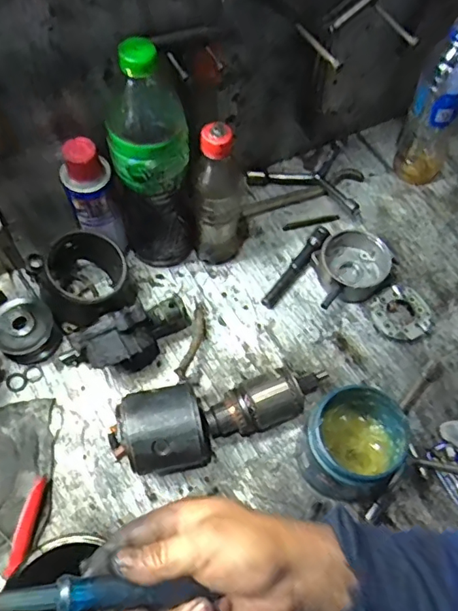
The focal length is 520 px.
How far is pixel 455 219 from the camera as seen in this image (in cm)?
69.1

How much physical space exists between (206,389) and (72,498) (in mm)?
179

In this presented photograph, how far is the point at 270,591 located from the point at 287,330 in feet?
1.098

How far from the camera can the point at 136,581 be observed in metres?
0.305

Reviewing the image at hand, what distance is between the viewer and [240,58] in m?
0.551

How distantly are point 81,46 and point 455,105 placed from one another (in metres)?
0.418

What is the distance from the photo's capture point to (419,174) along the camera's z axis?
0.727 m

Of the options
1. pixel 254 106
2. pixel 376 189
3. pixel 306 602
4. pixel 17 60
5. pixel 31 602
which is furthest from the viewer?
pixel 376 189

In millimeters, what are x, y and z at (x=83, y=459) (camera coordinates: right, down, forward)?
(-152, 162, 536)

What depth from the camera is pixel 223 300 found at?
63.1 centimetres

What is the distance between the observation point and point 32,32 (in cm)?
42.8

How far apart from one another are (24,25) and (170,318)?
0.952ft

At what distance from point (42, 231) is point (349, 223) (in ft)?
1.262

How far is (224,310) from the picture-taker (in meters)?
0.625

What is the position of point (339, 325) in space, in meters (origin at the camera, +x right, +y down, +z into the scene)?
(0.133, 0.024, 0.622)

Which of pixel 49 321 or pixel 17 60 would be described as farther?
pixel 49 321

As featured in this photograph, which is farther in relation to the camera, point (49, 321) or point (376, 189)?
point (376, 189)

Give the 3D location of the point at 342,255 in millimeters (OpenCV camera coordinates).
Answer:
(145, -63, 664)

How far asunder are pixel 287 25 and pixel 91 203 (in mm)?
263

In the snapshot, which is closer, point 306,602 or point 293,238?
point 306,602

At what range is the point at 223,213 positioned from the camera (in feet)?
1.892

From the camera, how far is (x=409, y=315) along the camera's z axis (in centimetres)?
62.3

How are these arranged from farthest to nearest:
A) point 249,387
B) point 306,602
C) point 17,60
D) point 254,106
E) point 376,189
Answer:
point 376,189 → point 254,106 → point 249,387 → point 17,60 → point 306,602
